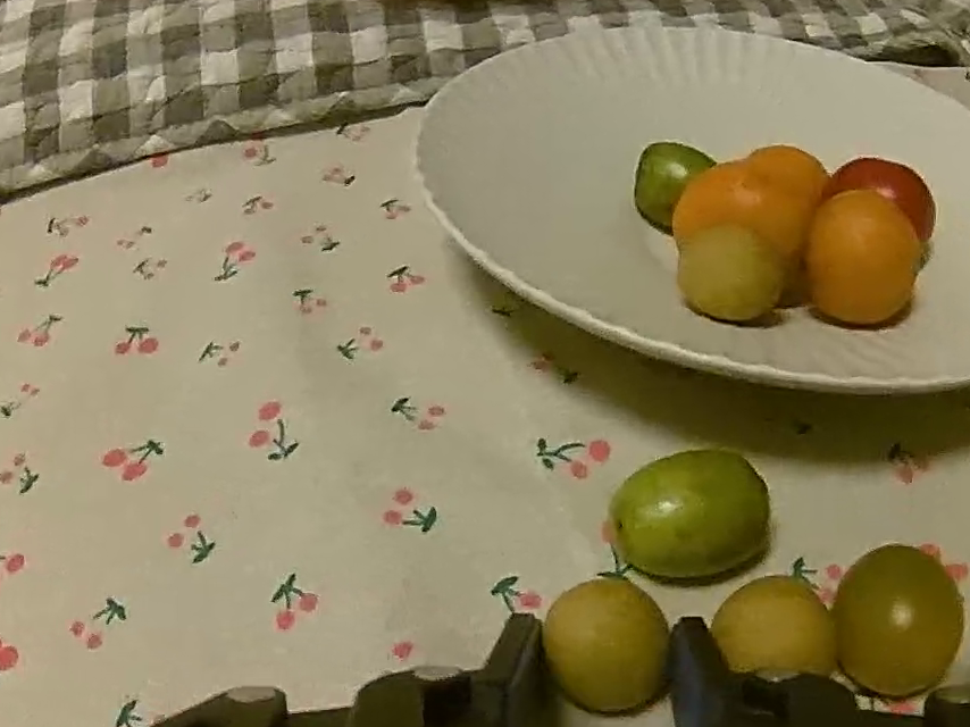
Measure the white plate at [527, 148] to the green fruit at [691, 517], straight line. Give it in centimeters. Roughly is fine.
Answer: 15 centimeters.
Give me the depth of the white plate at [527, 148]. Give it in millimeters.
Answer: 265 millimeters.
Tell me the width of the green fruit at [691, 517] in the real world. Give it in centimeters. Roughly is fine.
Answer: 3 centimeters.
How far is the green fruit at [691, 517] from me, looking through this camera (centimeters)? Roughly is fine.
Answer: 18 centimeters.
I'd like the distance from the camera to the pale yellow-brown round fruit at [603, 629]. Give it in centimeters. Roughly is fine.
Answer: 15 centimeters.
